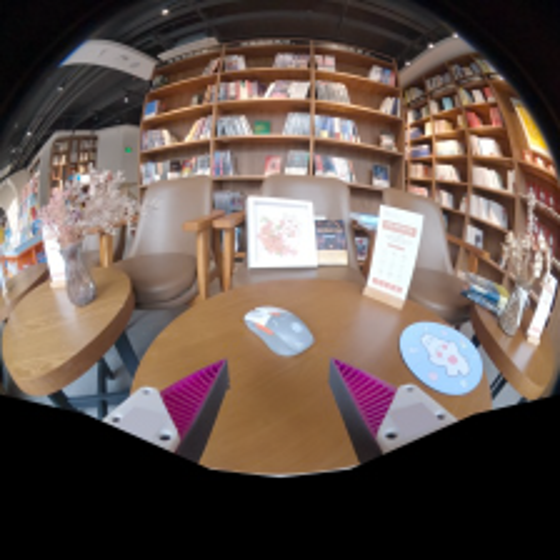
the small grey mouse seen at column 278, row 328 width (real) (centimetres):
6
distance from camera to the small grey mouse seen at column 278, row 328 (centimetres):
33
